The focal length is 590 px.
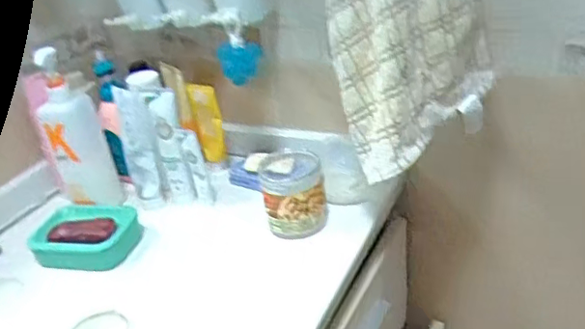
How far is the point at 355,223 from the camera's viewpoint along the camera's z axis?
81.1 cm

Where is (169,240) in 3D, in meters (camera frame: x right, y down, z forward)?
(-0.175, 0.108, 0.832)

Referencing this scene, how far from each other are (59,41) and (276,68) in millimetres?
372

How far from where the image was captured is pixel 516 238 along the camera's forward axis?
3.084 feet

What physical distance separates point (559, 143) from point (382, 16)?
0.364 m

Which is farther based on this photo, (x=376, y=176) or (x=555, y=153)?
(x=555, y=153)

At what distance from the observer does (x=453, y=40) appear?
60.5cm

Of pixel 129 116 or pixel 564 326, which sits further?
pixel 564 326

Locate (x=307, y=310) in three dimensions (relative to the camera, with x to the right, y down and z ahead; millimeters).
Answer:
(21, 209, 841)

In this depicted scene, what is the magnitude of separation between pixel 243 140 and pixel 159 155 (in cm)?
15.8

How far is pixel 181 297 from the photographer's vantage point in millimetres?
828

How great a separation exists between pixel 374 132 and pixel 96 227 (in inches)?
15.76

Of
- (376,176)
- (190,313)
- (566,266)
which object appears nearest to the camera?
(376,176)

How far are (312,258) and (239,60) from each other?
0.297 metres

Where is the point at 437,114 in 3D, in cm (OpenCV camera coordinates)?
(15.9, -5.5, 64.1)

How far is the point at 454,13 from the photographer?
586 millimetres

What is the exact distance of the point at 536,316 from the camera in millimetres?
1020

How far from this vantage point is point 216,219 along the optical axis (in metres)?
0.841

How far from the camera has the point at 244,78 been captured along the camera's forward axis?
0.764 meters

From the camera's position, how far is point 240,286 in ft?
2.741

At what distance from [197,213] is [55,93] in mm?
252

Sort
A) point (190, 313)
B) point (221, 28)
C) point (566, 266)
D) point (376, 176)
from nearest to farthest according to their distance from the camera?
point (376, 176) < point (221, 28) < point (190, 313) < point (566, 266)

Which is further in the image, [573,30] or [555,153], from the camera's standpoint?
[555,153]
